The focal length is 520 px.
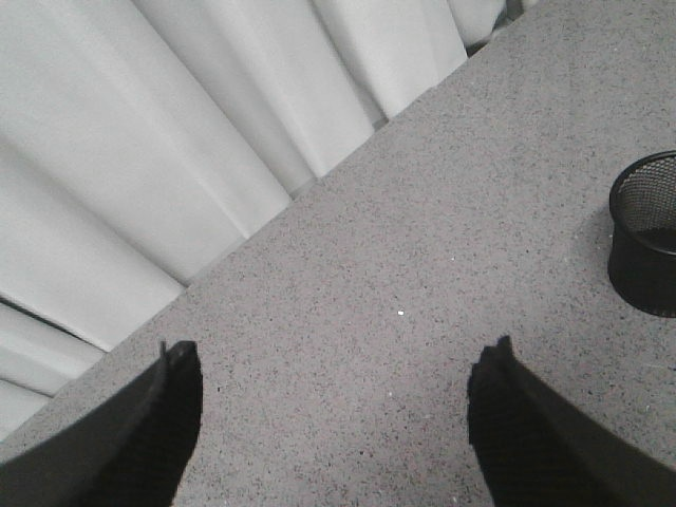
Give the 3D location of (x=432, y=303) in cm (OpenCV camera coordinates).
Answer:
(8.5, 6.5, 47.3)

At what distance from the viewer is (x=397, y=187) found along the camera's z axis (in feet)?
1.855

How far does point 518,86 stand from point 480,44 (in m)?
0.117

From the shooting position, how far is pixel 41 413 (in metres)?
0.547

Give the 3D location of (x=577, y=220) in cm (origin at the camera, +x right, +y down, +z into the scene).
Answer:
(21.6, -1.1, 47.5)

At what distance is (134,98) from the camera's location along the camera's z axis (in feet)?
1.342

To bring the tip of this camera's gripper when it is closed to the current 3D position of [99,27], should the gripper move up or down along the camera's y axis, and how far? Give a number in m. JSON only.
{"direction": "up", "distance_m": 0.177}

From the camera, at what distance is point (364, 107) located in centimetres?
61.0

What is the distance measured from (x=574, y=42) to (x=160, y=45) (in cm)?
45.9

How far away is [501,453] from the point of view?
97 mm

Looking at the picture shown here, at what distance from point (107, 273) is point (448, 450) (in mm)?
348

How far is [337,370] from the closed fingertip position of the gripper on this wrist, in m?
0.361

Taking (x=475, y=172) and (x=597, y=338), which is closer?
(x=597, y=338)

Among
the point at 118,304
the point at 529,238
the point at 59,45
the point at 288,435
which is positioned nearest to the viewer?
the point at 59,45

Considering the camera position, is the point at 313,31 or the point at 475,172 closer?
the point at 313,31

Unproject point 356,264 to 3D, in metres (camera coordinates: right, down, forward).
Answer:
(0.018, 0.032, 0.525)

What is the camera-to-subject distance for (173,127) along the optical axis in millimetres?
445

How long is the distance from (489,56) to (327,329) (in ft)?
1.278

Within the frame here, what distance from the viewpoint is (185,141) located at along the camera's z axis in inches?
18.08

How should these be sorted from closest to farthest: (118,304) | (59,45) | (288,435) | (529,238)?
1. (59,45)
2. (288,435)
3. (529,238)
4. (118,304)

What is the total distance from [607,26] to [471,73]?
157 mm

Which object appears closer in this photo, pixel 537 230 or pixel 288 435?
pixel 288 435

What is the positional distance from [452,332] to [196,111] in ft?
0.967

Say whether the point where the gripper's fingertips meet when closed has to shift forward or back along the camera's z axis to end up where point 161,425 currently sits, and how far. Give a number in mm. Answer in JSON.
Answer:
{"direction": "back", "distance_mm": 28}

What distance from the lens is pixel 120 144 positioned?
459 mm

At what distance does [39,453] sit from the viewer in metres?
0.070

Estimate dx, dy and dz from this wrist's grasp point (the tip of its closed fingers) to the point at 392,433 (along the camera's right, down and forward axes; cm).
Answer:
(4.3, 12.8, 30.3)
